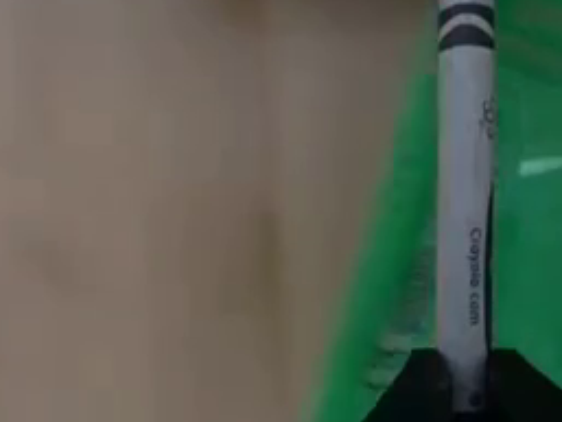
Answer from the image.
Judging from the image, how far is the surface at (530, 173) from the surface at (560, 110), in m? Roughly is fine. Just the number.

0.02

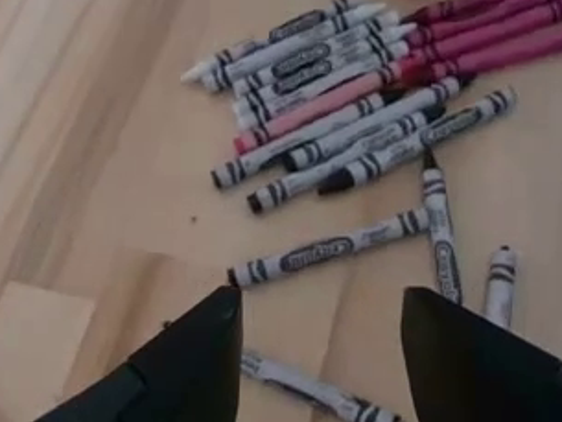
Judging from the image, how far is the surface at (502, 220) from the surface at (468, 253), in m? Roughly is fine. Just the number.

0.02

